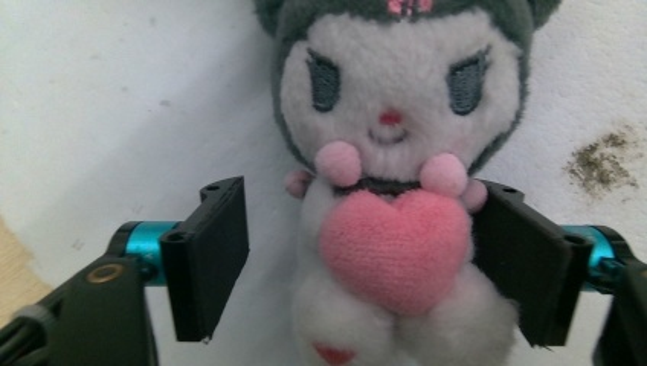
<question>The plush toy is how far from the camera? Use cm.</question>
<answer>6 centimeters</answer>
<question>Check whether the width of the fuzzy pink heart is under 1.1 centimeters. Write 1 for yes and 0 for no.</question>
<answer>0</answer>
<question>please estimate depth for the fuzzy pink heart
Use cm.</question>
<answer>5 centimeters</answer>
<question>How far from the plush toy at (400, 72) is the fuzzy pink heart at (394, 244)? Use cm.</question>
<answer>3 centimeters</answer>
